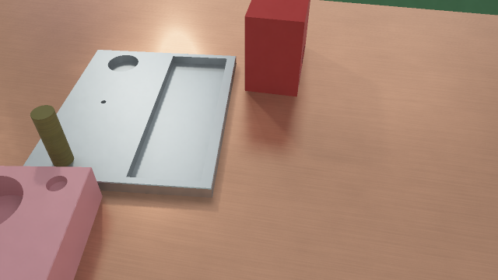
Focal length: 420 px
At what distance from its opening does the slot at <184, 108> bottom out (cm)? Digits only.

0.8

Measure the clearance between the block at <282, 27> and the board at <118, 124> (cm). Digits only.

1.2

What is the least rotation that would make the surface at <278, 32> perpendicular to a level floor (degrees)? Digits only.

0

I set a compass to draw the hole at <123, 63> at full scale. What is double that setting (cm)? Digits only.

2.8

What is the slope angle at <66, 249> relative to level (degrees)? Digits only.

90

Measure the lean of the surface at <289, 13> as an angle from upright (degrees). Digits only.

90

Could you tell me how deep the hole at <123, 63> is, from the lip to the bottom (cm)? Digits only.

0.8

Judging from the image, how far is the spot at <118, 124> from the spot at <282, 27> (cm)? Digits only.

15.1

